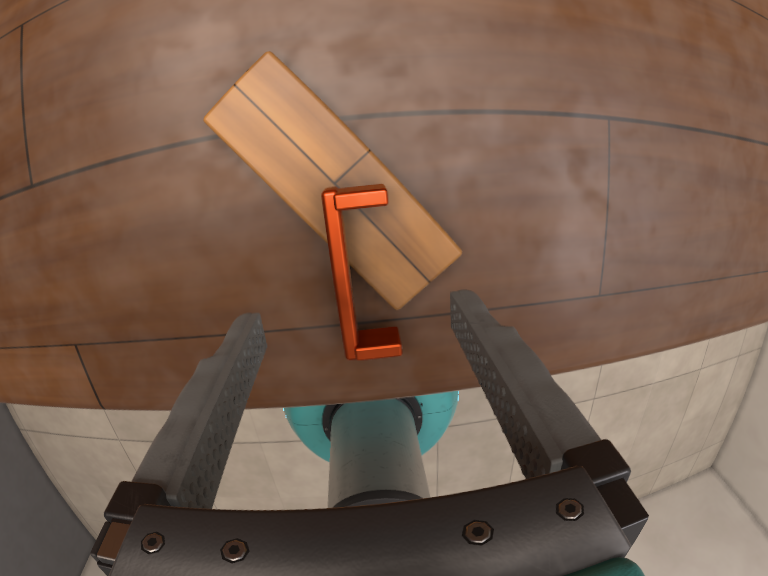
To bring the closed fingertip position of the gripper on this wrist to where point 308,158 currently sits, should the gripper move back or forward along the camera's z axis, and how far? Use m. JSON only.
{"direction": "forward", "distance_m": 0.058}

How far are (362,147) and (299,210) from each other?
0.054 metres

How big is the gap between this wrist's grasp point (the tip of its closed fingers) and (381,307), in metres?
0.109

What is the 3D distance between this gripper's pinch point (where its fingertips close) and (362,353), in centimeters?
8.4

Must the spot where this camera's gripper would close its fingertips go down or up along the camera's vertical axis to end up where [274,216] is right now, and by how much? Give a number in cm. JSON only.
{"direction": "up", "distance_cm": 6.0}

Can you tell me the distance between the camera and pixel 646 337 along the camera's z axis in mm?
307

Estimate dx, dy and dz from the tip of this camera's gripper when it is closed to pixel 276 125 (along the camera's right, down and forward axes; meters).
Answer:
(-0.052, -0.110, 0.049)

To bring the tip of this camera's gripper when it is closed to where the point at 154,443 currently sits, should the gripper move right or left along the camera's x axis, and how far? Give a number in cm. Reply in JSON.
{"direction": "left", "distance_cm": 4.8}

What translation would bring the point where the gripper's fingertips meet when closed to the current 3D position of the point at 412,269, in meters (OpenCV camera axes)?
(0.030, -0.026, 0.088)

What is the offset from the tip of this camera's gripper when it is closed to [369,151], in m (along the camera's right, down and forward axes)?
(0.003, -0.095, 0.060)

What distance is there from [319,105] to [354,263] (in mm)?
101

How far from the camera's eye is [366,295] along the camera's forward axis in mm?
272

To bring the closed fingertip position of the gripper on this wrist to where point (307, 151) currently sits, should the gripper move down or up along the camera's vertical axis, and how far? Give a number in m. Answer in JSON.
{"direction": "up", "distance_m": 0.095}

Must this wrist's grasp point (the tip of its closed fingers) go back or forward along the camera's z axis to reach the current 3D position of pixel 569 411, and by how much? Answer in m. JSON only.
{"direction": "back", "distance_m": 0.081}

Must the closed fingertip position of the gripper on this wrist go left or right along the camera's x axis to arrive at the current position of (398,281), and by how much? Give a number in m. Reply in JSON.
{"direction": "right", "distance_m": 0.021}

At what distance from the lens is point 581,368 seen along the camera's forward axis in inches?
12.33

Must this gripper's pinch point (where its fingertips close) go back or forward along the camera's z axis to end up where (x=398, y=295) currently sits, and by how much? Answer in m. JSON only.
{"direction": "forward", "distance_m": 0.094}

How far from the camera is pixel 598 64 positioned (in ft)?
0.731

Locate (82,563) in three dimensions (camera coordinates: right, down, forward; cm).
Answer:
(-158.8, 145.1, 128.9)

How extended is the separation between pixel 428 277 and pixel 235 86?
0.173 metres
